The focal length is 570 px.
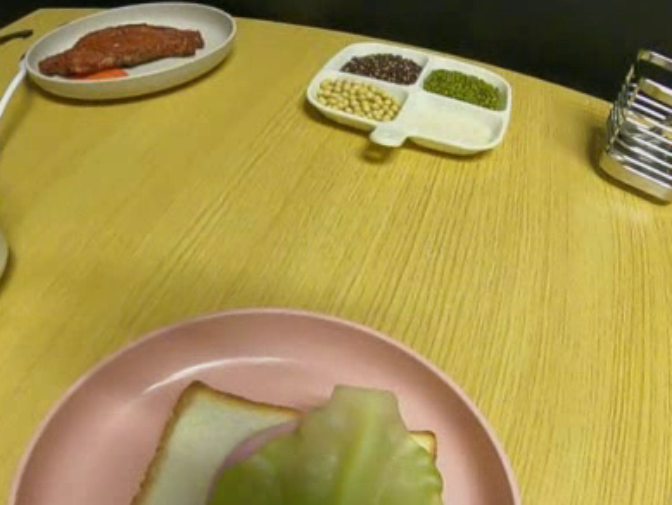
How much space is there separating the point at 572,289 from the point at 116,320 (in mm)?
267

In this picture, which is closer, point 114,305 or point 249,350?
point 249,350

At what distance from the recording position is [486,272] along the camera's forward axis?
33.2 centimetres

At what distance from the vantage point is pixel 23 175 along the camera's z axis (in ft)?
1.22

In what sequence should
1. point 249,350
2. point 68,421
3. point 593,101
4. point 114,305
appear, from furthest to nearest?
point 593,101
point 114,305
point 249,350
point 68,421

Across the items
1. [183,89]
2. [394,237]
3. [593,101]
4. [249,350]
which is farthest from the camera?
[593,101]

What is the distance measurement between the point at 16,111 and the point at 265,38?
0.27 meters

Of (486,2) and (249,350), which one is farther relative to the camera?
(486,2)

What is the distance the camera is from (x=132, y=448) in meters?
0.22

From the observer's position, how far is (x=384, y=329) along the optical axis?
293 mm

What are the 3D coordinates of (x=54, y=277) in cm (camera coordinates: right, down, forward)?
(-16.3, 1.3, 30.1)

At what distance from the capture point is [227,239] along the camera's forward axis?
33.3cm

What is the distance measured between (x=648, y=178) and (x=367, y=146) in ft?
0.75

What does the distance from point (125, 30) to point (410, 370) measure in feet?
1.63

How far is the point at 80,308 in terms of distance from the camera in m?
0.28

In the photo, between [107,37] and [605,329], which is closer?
[605,329]

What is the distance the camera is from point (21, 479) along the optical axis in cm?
18.0

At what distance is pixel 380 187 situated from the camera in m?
0.38

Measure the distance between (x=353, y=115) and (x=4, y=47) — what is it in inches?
18.59

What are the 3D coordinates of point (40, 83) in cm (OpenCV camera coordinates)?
(-26.2, -18.6, 44.7)

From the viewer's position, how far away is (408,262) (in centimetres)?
33.3

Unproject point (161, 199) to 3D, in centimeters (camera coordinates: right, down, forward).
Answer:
(-11.3, -4.2, 35.7)

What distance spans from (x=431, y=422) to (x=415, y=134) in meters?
0.26
